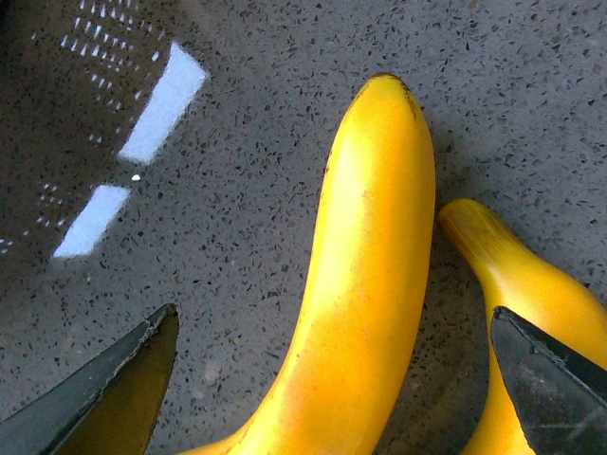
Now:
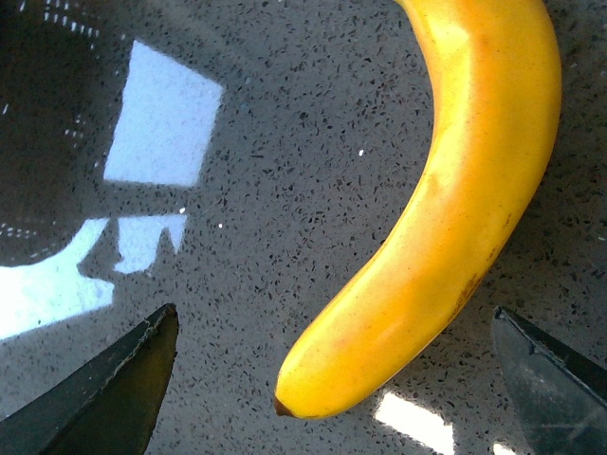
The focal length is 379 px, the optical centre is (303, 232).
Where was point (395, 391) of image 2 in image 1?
out of view
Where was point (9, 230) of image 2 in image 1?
out of view
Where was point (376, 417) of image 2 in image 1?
out of view
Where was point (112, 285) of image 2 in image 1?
hidden
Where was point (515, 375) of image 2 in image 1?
on the gripper
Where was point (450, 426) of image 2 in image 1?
out of view
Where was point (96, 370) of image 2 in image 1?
on the gripper
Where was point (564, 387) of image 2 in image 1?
on the gripper
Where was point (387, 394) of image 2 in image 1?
out of view
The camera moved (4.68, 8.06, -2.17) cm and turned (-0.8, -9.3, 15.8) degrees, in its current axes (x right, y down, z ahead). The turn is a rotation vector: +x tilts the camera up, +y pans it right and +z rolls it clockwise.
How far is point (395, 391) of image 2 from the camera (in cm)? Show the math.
In image 1: out of view, so can't triangulate
Depth ≈ 15.7 cm
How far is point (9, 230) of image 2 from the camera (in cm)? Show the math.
In image 1: out of view, so can't triangulate
Depth ≈ 22.2 cm
